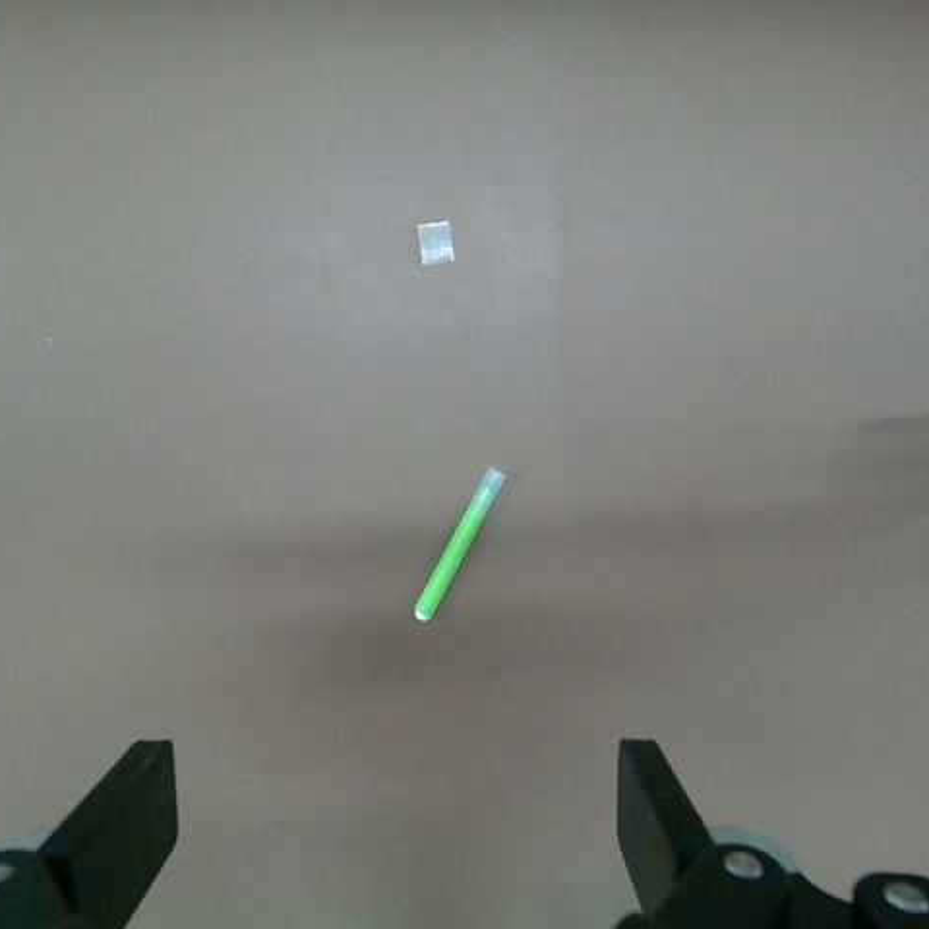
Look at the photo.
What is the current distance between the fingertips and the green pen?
41.5 centimeters
